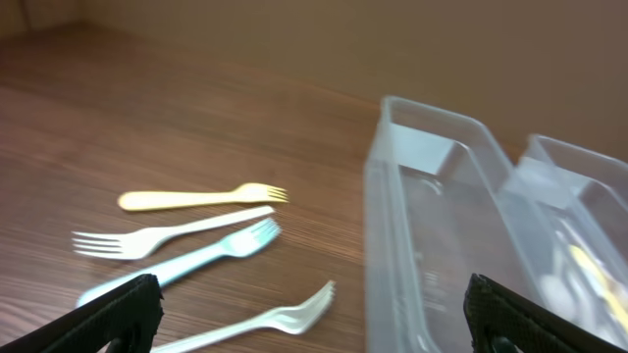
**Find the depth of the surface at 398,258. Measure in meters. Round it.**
0.20 m

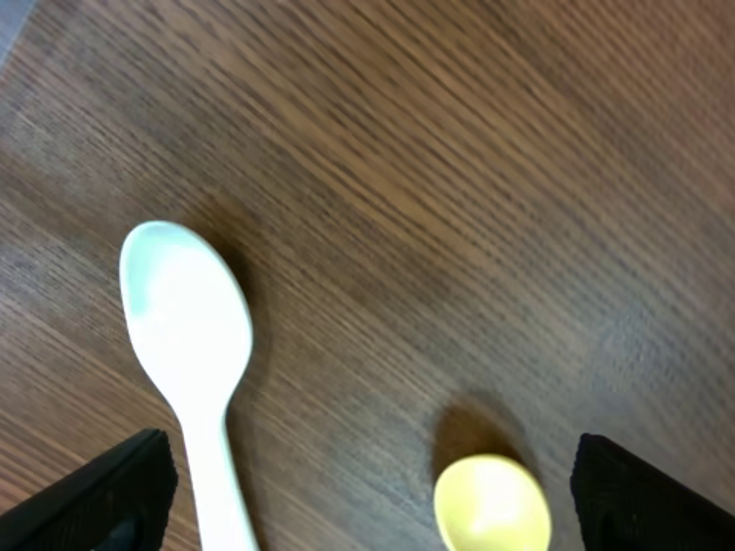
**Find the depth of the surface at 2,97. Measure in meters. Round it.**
0.12 m

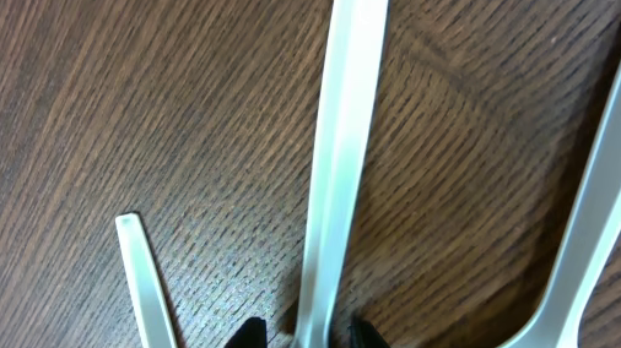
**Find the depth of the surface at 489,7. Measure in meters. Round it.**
0.08 m

